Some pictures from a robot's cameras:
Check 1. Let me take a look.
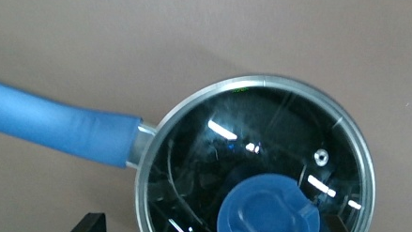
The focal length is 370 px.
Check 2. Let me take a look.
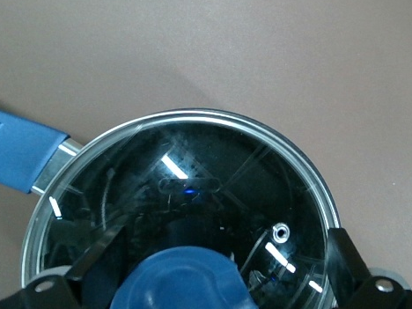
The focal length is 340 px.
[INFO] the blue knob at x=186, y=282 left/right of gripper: Left
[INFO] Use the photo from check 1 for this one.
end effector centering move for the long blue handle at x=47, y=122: Left 11.5 cm / up 3.0 cm
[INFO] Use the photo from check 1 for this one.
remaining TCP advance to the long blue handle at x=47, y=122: 7.8 cm
